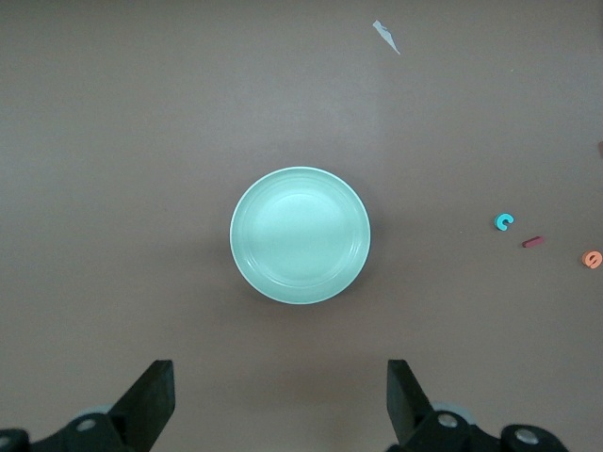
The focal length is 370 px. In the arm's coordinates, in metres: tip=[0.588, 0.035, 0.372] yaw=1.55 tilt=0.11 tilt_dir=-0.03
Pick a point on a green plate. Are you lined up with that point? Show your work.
Green plate: at (300, 228)
Spot straight below the gripper: (297, 222)
Gap right in the picture ≈ 0.003 m
Gap up in the picture ≈ -0.009 m
Picture right, in the arm's axes = (cos(yaw), sin(yaw)) = (cos(1.55), sin(1.55)) = (0.021, 1.000)
Picture up, in the arm's axes = (-sin(yaw), cos(yaw)) = (-1.000, 0.021)
Move = gap right · picture right + gap up · picture up = 0.003 · (0.021, 1.000) + (-0.009) · (-1.000, 0.021) = (0.009, 0.003) m
Goal = tip + move = (0.588, 0.035) + (0.009, 0.003) = (0.597, 0.038) m
Length of the move = √(0.009² + 0.003²) = 0.009 m
Lined up (within 0.02 m)? 0.009 < 0.02, so yes
